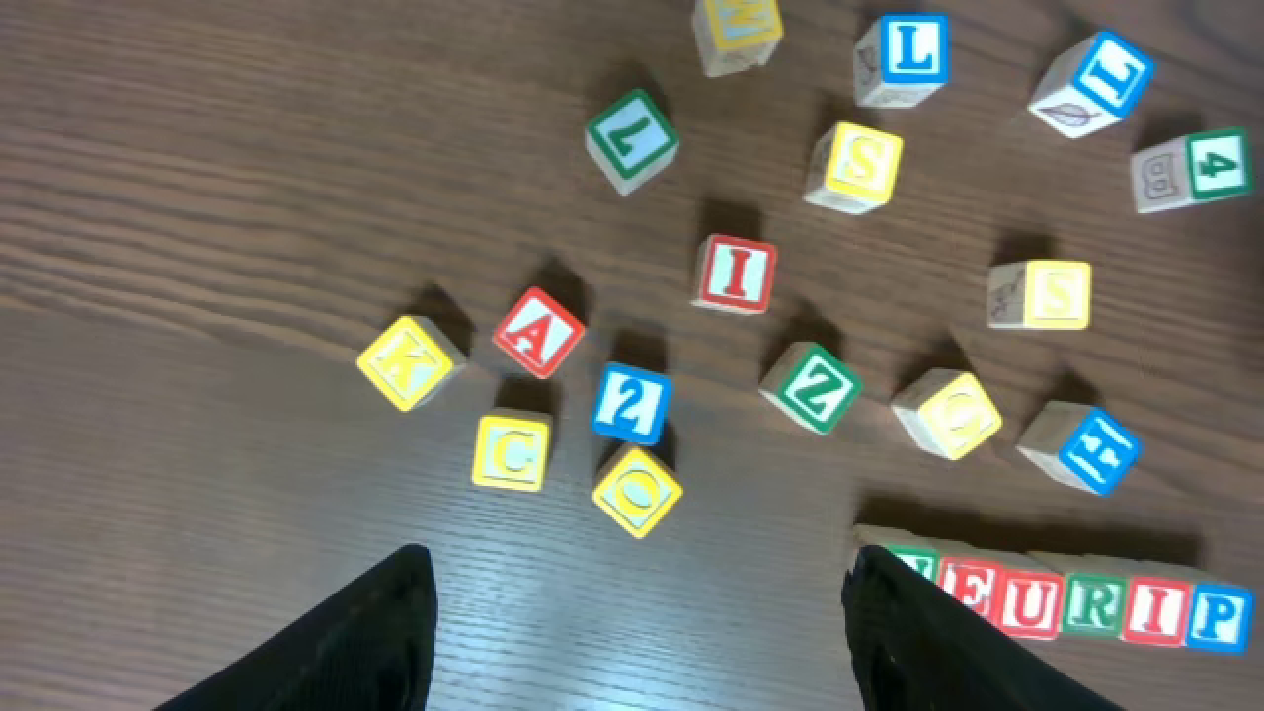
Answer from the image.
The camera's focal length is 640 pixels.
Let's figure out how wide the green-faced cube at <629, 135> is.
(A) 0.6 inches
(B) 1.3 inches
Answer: B
